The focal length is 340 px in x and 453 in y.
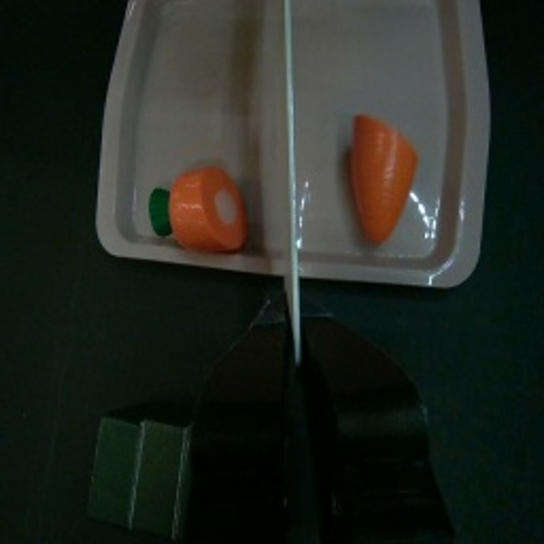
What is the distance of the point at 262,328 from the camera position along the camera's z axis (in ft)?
0.364

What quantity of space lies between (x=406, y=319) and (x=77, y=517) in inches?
8.03

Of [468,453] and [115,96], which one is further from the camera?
[115,96]

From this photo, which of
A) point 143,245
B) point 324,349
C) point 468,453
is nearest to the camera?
point 324,349

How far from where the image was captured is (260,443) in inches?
2.77

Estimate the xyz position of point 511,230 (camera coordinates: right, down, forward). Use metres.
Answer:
(0.132, -0.017, 0.184)

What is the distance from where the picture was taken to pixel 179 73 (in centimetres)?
22.7

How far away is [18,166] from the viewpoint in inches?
9.08

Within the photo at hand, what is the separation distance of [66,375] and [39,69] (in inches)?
6.73

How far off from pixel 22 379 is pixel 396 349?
0.737 ft

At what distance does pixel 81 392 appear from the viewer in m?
0.199

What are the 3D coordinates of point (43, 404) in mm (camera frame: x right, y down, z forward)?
(-140, 61, 201)

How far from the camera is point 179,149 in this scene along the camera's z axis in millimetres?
217

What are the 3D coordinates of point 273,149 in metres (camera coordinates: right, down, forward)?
(0.000, -0.057, 0.210)

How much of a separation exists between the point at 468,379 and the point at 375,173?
95 mm

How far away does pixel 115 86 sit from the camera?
8.64 inches

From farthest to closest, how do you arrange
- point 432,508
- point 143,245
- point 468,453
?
point 143,245
point 468,453
point 432,508

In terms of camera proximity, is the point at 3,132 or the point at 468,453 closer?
the point at 468,453

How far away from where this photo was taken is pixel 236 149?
0.696ft

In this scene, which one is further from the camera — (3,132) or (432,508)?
(3,132)

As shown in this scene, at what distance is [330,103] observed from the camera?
211mm

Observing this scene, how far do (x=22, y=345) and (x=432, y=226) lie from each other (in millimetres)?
256

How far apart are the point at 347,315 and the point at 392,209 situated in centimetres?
4.9
